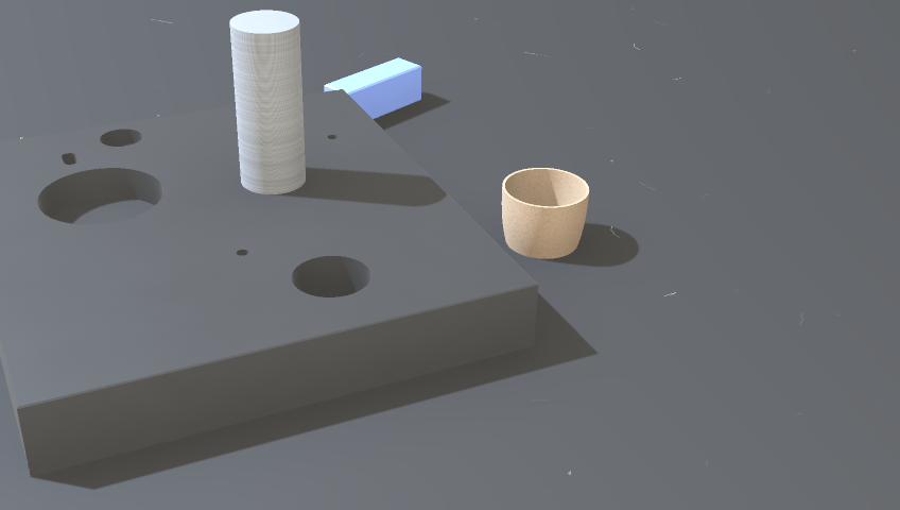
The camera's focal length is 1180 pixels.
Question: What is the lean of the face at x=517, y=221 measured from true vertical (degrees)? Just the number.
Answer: 3

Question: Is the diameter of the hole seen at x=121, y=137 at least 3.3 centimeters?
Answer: nope

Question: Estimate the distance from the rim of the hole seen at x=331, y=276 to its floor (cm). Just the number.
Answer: 1.5

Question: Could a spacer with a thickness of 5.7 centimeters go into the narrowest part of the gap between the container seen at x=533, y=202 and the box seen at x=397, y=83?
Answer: yep

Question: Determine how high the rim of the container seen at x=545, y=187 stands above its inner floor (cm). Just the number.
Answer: 2.3

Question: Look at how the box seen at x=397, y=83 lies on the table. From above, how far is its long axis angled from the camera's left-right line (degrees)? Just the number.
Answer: 48

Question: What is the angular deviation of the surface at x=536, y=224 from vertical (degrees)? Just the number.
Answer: 3

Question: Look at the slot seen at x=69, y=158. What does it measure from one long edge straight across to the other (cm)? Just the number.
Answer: 0.6

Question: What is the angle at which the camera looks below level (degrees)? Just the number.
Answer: 31

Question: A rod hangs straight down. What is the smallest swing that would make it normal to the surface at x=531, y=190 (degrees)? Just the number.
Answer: 86

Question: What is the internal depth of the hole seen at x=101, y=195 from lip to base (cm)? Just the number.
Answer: 1.4

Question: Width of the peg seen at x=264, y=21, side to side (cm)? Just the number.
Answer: 2.6

